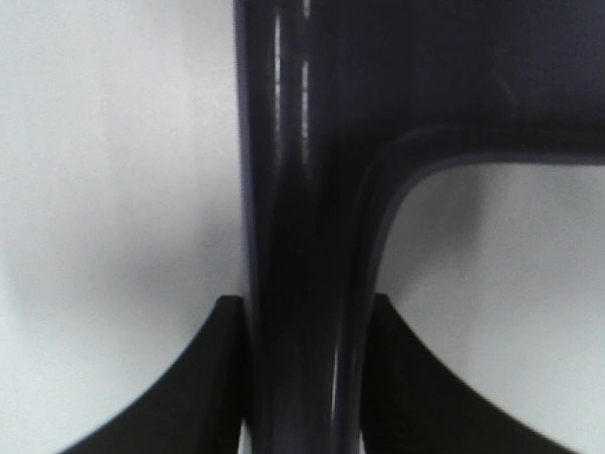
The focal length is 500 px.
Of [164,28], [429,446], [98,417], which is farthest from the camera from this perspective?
[98,417]

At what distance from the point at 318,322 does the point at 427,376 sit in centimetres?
3.7

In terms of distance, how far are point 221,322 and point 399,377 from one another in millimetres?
38

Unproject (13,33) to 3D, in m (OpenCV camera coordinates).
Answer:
(-0.056, -0.038, 0.096)

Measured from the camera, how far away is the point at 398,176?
116 mm

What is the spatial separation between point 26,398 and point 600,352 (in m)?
0.145

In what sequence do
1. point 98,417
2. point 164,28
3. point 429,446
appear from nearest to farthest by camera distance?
1. point 429,446
2. point 164,28
3. point 98,417

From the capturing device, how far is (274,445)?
0.417ft

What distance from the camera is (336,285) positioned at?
0.119m

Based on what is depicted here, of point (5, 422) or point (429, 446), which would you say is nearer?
point (429, 446)

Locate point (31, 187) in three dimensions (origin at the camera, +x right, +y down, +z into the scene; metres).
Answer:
(-0.059, -0.009, 0.109)

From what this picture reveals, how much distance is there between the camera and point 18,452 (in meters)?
0.138

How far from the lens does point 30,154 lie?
10.6 centimetres

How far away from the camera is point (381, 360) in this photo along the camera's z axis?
0.092m

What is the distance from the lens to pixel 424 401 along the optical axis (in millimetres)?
77

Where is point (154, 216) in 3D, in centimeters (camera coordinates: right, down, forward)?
(-3.3, -0.2, 11.2)

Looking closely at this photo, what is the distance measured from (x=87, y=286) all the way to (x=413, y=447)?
0.083 metres

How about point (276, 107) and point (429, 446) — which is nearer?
point (429, 446)

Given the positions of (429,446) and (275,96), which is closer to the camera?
(429,446)

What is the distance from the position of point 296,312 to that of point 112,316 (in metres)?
0.045

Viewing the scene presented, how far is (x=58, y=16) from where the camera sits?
95 millimetres

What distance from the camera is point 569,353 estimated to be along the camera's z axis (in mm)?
128
